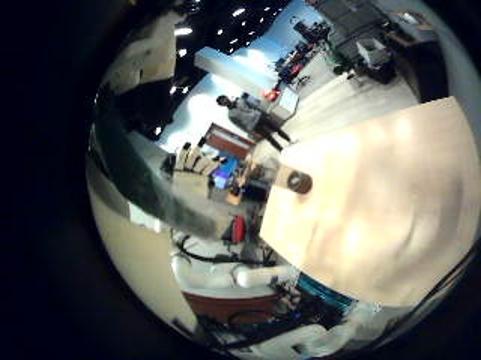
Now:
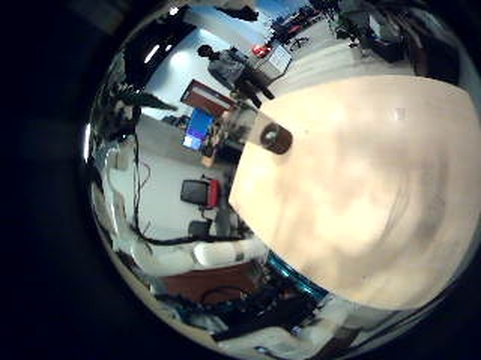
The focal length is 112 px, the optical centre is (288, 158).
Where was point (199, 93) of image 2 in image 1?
[219, 135]
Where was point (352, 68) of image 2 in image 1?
[353, 99]
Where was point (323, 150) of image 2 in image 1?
[338, 189]
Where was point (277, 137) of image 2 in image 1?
[301, 181]
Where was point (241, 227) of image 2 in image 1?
[267, 260]
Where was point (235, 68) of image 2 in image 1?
[252, 115]
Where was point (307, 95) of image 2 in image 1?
[319, 143]
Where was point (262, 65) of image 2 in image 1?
[274, 108]
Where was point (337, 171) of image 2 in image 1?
[349, 204]
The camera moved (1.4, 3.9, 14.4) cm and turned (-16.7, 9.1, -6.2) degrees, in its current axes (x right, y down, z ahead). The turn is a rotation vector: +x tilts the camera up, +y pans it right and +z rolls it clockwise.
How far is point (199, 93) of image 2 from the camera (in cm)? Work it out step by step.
In image 1: (219, 135)
Lens distortion: too large to triangulate
Depth by eye ≈ 275.4 cm
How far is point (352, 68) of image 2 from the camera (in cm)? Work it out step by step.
In image 1: (353, 99)
Lens distortion: too large to triangulate
Depth by eye ≈ 115.4 cm
